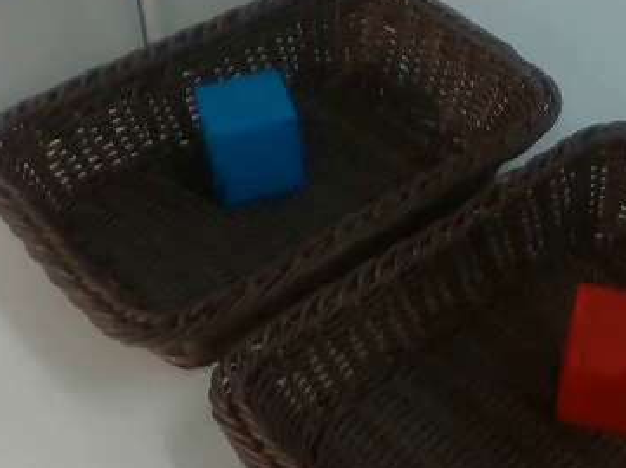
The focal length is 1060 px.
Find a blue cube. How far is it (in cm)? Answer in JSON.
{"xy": [247, 115], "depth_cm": 57.6}
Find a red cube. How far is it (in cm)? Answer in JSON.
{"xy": [621, 375], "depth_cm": 47.7}
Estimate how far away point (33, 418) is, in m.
0.532
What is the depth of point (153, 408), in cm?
53.7
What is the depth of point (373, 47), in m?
0.674
